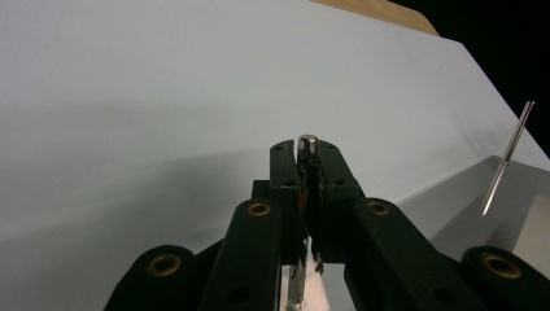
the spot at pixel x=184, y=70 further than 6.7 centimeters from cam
yes

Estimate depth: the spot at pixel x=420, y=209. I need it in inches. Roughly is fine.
8 inches

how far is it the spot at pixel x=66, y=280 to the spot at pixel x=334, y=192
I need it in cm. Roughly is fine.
9 centimeters

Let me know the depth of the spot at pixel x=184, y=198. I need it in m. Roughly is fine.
0.12 meters

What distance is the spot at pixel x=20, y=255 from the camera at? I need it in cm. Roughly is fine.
8 centimeters

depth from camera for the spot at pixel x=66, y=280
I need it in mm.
86 millimeters

